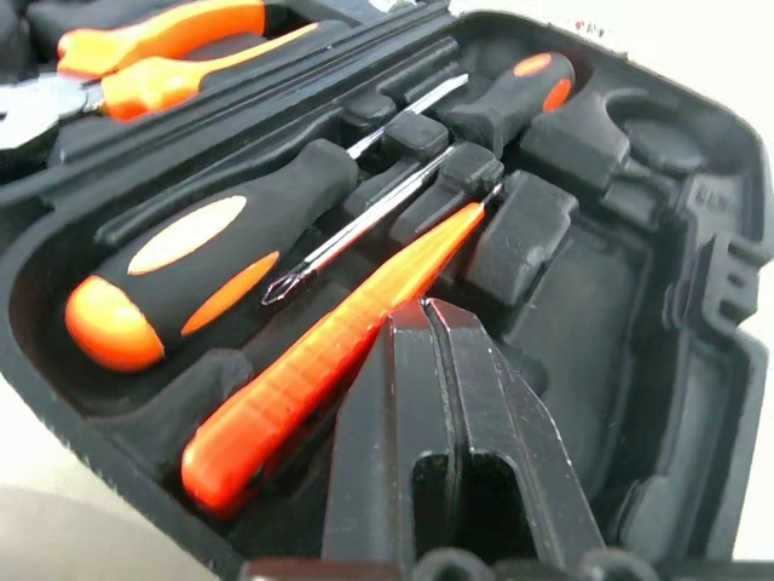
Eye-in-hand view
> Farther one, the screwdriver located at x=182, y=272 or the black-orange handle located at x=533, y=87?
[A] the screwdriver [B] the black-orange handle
B
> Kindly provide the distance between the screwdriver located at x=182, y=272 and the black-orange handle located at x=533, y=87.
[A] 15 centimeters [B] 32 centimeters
A
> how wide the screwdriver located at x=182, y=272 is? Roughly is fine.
2 centimeters
